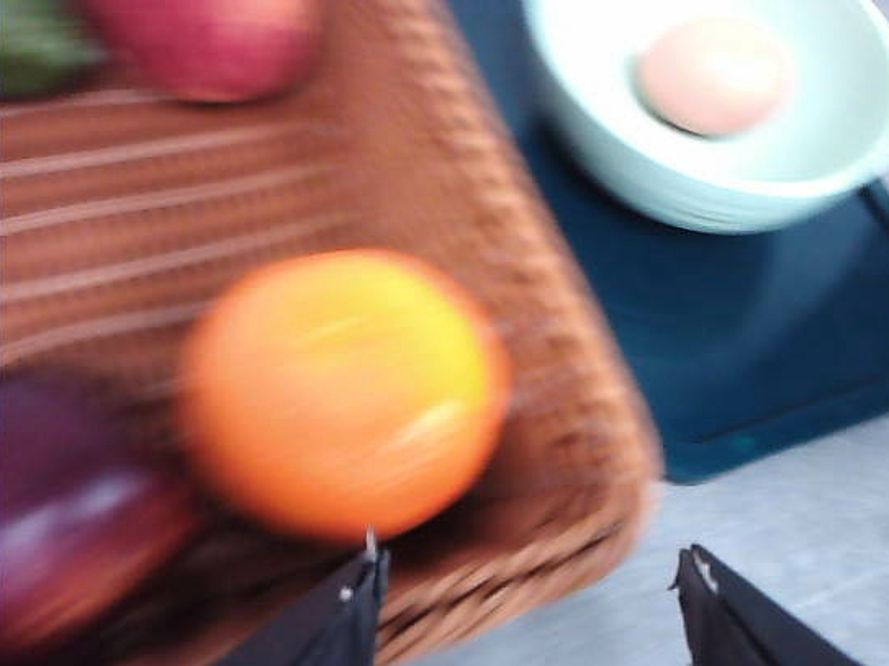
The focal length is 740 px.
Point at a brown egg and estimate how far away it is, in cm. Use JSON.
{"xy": [717, 74], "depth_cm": 31.0}
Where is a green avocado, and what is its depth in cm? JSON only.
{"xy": [48, 48], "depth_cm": 22.5}
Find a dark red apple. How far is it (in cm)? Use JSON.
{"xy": [203, 49], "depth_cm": 22.8}
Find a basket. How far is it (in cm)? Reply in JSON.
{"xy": [143, 200], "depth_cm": 24.7}
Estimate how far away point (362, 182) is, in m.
0.267
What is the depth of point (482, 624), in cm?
16.4
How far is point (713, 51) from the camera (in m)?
0.312
